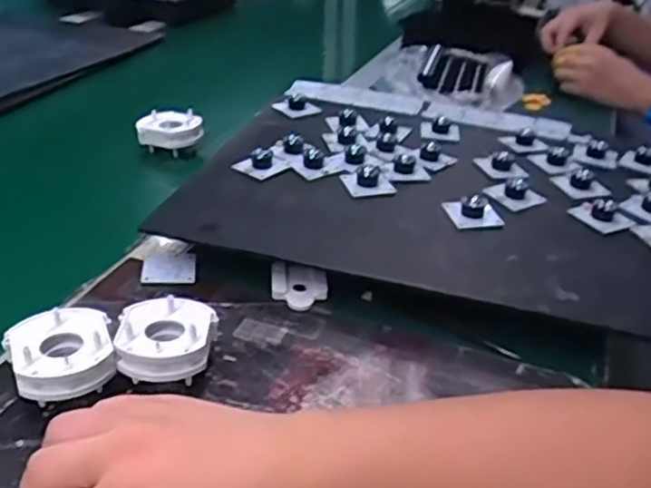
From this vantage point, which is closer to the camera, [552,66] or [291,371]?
[291,371]

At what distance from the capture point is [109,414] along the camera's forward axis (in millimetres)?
304

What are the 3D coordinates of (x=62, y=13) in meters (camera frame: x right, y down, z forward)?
(-0.490, -0.429, 1.244)

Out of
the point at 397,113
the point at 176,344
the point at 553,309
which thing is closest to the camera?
the point at 176,344

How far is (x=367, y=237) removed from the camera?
21.65 inches

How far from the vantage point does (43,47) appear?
3.376 ft

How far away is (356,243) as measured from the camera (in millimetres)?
543

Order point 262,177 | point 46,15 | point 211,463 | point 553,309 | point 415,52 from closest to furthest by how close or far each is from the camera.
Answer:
point 211,463
point 553,309
point 262,177
point 415,52
point 46,15

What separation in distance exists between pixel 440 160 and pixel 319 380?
0.319 m

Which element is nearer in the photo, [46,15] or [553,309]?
[553,309]

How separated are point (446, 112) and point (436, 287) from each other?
424 mm

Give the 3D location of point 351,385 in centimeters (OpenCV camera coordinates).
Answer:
(1.8, 9.6, 45.3)

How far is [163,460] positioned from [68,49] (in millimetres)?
886

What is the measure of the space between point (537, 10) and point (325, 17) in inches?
56.66

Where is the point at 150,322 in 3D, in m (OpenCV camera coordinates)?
(-0.117, 0.052, 0.447)

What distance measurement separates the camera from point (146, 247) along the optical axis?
58.1cm

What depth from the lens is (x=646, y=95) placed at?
42.08 inches

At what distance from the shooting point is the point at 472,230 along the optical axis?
58.0 cm

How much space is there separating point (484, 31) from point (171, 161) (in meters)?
0.727

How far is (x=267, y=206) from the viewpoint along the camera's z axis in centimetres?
58.6

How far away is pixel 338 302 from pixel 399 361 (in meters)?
0.077

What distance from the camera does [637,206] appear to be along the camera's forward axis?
0.618m

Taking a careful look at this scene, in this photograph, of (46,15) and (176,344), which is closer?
(176,344)
